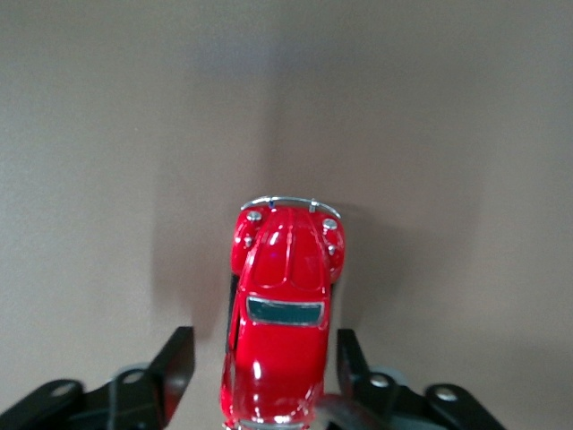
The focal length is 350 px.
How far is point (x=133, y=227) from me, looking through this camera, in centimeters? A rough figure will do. Approx. 15 cm.
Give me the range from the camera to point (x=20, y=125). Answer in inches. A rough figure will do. Approx. 6 in.
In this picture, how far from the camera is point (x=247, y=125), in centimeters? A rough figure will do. Approx. 15 cm.
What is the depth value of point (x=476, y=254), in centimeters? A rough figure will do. Approx. 16 cm.
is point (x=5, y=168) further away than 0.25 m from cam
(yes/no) No.
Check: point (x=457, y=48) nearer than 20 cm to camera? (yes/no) Yes.
